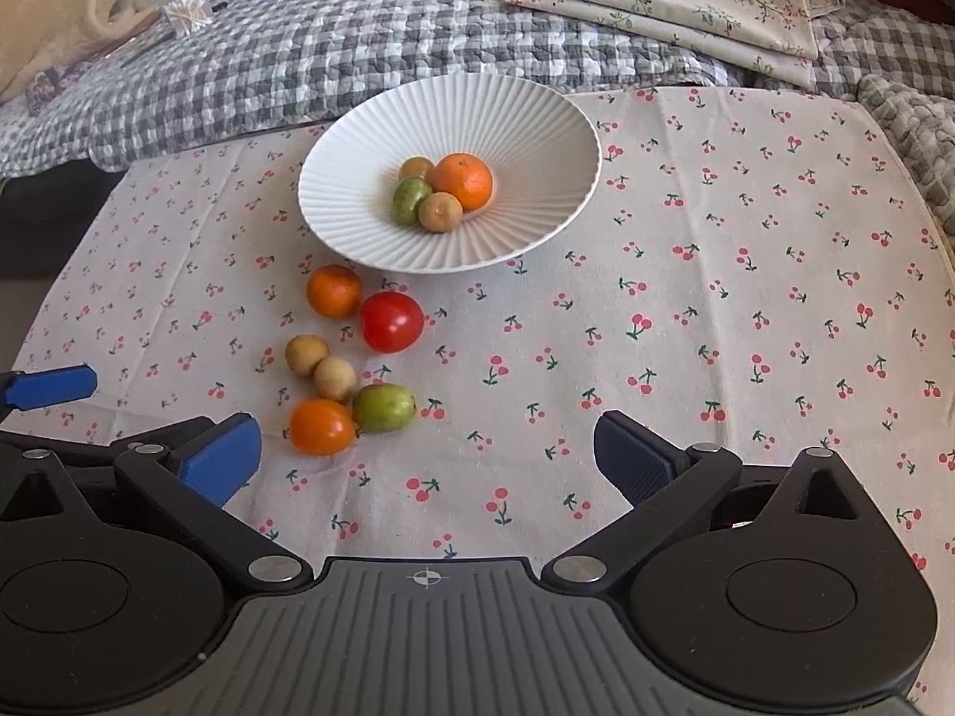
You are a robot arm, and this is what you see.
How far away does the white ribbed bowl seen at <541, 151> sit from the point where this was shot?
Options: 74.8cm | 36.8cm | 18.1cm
36.8cm
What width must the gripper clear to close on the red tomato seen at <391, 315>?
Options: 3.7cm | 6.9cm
3.7cm
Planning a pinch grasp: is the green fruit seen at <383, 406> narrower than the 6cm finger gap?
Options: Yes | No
Yes
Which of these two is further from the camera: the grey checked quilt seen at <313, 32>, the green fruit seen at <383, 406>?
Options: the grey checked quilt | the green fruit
the grey checked quilt
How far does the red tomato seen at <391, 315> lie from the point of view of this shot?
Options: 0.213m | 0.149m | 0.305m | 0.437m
0.305m
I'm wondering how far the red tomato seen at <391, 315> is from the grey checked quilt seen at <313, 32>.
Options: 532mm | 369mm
369mm
